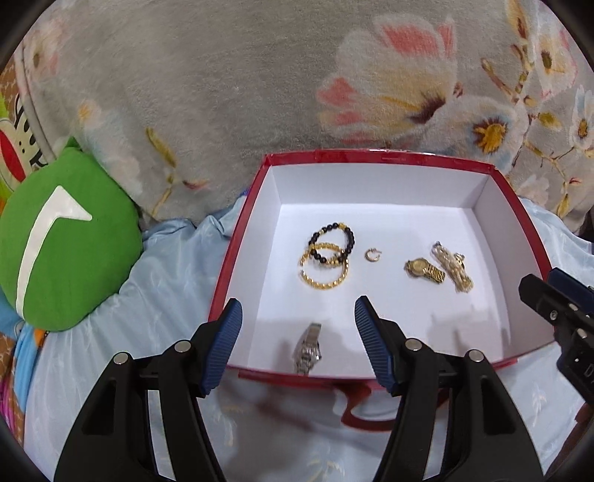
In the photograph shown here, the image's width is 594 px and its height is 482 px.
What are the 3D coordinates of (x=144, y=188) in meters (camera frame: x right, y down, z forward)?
(-0.251, -0.085, 0.309)

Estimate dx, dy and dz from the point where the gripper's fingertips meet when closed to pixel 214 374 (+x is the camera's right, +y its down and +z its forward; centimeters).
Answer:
(-3.1, 1.6, -5.9)

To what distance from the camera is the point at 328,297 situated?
0.241m

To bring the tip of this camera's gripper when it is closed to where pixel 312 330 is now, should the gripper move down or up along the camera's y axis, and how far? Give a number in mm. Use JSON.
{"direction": "down", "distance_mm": 55}

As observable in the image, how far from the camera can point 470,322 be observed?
19.2 cm

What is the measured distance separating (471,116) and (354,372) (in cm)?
34.7

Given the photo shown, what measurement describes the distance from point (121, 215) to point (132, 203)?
0.115ft

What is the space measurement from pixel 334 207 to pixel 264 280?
144 millimetres

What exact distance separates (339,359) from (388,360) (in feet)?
0.491

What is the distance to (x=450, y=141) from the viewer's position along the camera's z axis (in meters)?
0.250

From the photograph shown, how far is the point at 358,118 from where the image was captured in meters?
0.241

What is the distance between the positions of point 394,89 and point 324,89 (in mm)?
82

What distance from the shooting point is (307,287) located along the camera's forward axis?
253 mm

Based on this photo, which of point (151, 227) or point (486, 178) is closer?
point (486, 178)

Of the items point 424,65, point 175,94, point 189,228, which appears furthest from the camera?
point 189,228

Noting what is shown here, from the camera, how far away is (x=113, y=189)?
0.284 meters

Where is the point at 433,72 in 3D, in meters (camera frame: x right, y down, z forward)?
(0.155, -0.193, 0.173)

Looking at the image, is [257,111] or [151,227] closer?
[257,111]

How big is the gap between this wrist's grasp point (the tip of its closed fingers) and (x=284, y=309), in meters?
0.117

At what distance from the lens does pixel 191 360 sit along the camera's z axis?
68 millimetres

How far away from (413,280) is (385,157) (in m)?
0.152

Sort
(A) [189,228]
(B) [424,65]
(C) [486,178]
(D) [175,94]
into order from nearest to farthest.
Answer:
(B) [424,65]
(D) [175,94]
(C) [486,178]
(A) [189,228]

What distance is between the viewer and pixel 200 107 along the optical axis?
223 millimetres

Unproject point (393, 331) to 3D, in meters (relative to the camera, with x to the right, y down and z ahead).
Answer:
(0.040, 0.038, 0.084)

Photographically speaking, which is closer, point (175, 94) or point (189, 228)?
point (175, 94)

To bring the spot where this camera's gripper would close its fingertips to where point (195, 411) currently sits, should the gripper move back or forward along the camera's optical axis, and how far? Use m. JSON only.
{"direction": "back", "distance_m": 0.084}

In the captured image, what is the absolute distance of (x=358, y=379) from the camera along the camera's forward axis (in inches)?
4.57
